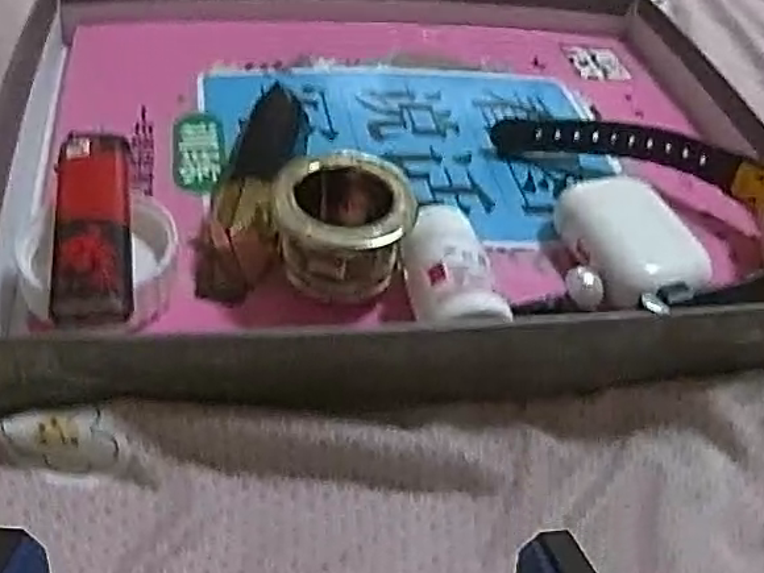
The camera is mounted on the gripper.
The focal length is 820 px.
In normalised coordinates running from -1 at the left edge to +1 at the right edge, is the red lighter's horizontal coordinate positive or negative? negative
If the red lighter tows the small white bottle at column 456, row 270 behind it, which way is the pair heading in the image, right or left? left
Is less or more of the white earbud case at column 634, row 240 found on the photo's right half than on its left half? more
